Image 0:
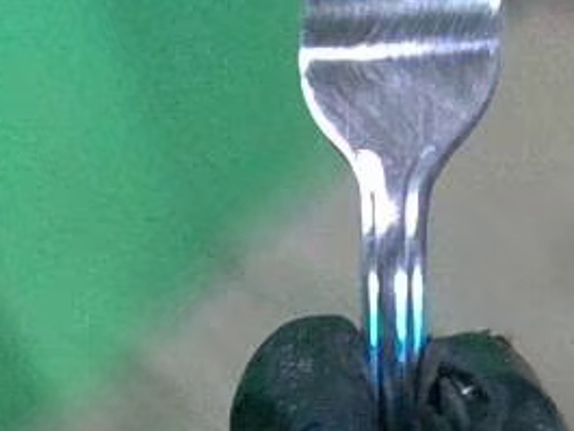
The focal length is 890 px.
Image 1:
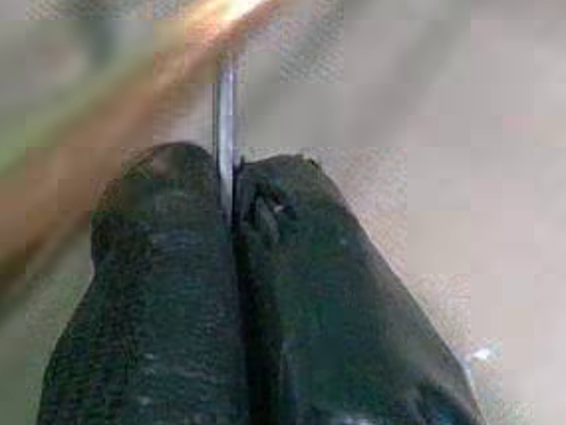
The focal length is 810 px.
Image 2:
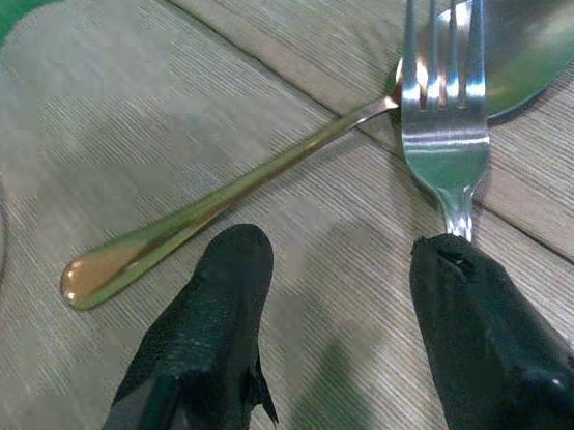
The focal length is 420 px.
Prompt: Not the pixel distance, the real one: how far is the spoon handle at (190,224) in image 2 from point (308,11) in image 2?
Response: around 4.0 inches

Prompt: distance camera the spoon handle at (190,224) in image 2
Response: around 5.9 inches

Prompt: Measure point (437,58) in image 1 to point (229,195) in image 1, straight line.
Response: around 2.6 inches

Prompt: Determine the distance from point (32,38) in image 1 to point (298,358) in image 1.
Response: around 4.5 inches

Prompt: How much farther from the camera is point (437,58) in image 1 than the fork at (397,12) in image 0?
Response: 1.3 inches

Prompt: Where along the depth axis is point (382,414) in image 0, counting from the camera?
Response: around 3.7 inches

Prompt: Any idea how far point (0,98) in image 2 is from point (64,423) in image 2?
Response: around 5.9 inches

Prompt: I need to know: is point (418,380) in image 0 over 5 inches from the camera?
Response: no

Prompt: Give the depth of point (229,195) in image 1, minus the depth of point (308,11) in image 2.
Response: -3.2 inches

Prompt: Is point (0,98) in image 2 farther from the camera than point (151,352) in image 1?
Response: yes

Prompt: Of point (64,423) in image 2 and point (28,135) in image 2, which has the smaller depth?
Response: point (64,423) in image 2

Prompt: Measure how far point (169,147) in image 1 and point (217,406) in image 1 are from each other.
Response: around 1.5 inches

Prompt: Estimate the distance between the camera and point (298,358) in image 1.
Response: around 2.6 inches

